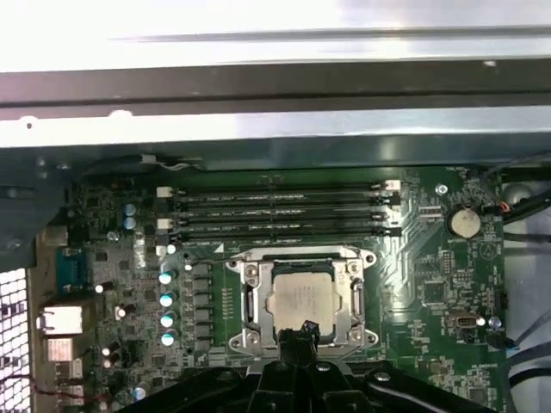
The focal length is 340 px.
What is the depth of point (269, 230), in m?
0.236
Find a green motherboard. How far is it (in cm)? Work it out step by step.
Location: (186, 245)
Endpoints: (58, 286), (503, 288)
Size in pixels = √((503 − 58)² + (288 − 286)²) = 445 px
True size ≈ 30.7 cm
Distance from the camera = focal length × true size ÷ size in pixels = 340 × 30.7 ÷ 445 = 23.5 cm
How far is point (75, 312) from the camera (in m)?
0.206
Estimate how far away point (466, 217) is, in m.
0.234
